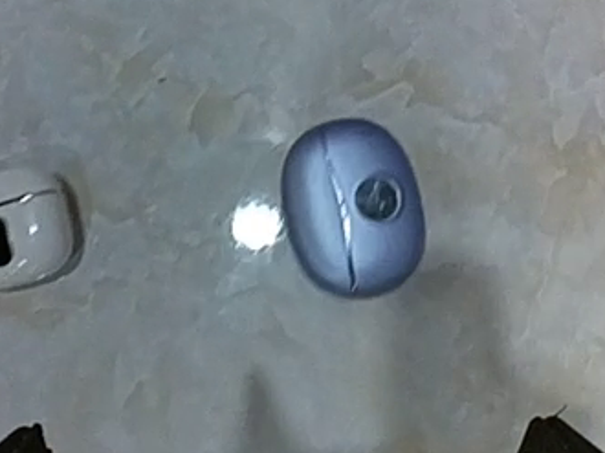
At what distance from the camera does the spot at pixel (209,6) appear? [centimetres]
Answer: 24.4
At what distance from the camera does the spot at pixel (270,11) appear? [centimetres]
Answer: 24.3
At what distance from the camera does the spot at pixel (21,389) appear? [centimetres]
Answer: 23.8
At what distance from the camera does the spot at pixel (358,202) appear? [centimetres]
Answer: 20.8
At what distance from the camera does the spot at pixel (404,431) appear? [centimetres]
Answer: 22.9
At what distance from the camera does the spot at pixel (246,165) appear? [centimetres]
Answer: 23.9
